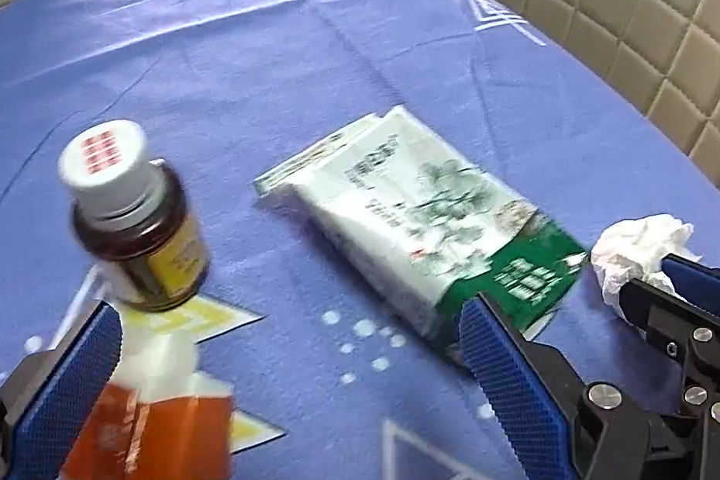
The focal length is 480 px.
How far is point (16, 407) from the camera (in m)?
0.07
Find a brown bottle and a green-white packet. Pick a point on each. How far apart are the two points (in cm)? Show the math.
Brown bottle: at (133, 219), depth ≈ 14.7 cm
Green-white packet: at (435, 233), depth ≈ 15.8 cm
Difference across the image ≈ 10.0 cm
Depth difference = 15.8 - 14.7 = 1.1 cm
Total distance = √(difference across the image² + depth difference²) = √(10.0² + 1.1²) = 10.1 cm
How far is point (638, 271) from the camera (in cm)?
14.2
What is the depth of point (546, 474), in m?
0.06
